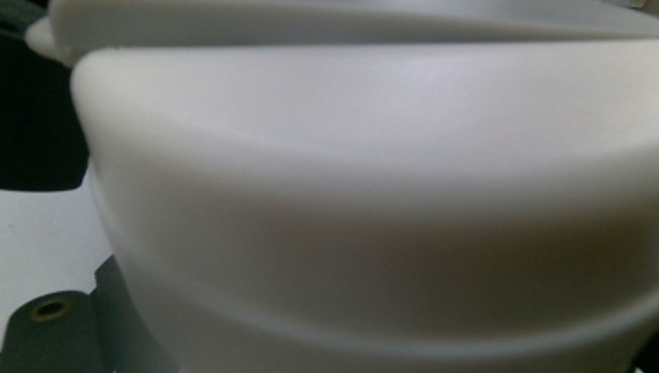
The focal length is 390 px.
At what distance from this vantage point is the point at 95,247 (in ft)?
0.553

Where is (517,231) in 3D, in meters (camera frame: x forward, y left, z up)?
(0.042, -0.020, -0.005)

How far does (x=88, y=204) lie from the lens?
19.3 cm

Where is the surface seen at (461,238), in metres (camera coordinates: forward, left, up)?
(0.041, -0.014, -0.005)

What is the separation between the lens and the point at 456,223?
0.135 ft

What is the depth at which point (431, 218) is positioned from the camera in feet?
0.134

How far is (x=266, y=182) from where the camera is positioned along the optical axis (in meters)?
0.041

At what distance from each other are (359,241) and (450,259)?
0.010 metres

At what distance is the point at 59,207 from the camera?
0.618ft

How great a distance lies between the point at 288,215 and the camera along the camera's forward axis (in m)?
0.040

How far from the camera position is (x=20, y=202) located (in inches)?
7.49

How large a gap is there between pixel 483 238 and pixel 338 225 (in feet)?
0.051

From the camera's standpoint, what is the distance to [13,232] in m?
0.173

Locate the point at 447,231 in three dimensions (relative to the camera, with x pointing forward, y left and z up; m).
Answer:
(0.041, -0.012, -0.005)
